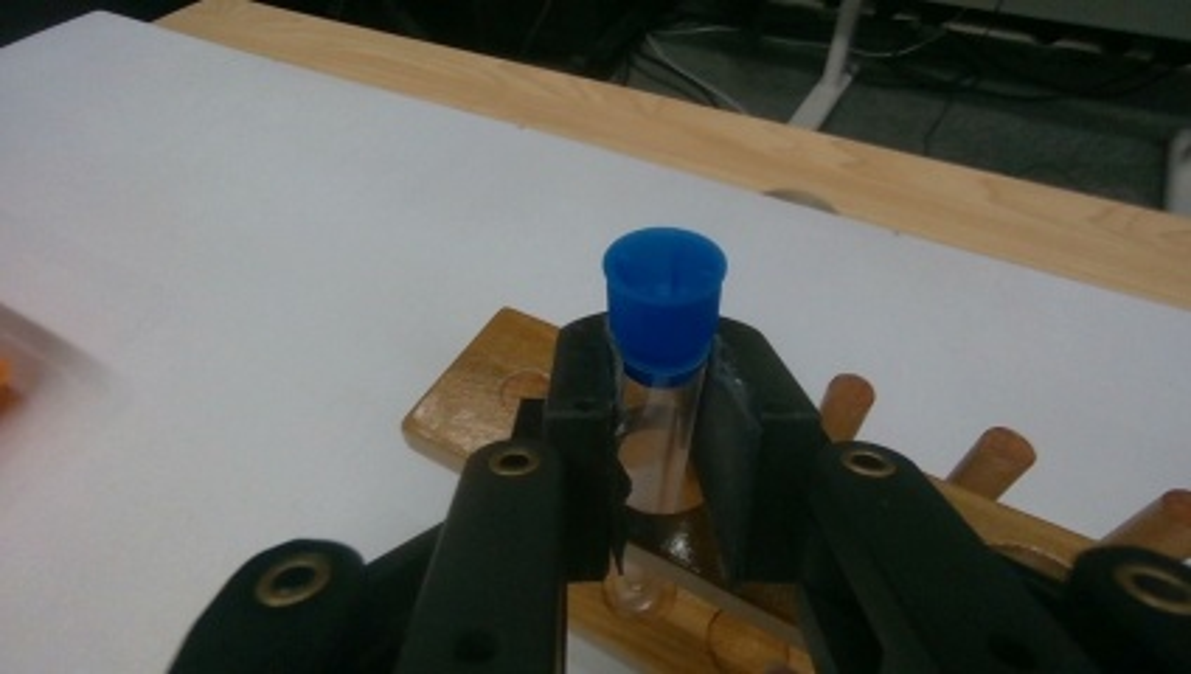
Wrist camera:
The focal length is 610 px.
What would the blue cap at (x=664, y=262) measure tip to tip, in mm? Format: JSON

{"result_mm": 20}

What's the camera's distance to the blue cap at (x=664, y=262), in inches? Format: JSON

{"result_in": 3.1}

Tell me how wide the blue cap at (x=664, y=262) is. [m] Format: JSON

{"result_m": 0.013}

